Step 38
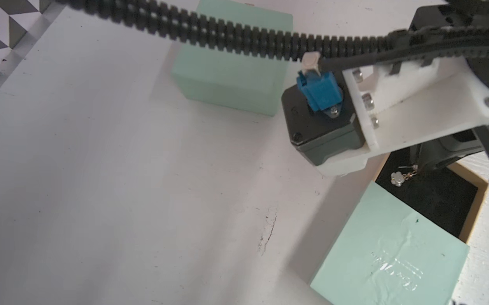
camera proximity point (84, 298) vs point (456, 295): point (456, 295)
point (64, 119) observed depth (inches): 12
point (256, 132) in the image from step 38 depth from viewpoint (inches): 10
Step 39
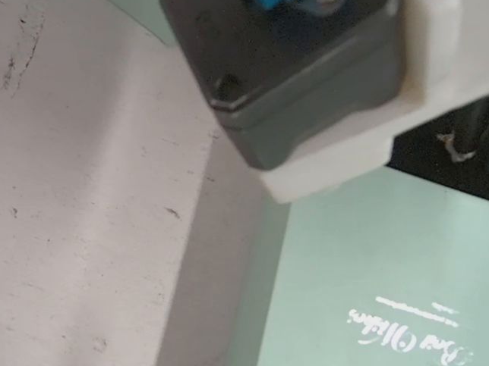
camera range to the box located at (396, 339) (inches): 6
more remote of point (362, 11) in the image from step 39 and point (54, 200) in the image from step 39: point (54, 200) in the image from step 39
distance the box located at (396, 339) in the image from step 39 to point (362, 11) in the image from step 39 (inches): 4
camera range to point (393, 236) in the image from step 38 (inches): 7
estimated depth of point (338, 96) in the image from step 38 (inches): 4
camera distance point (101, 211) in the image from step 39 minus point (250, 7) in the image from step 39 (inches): 4
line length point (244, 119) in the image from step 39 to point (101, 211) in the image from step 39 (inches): 4
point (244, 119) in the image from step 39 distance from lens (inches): 3
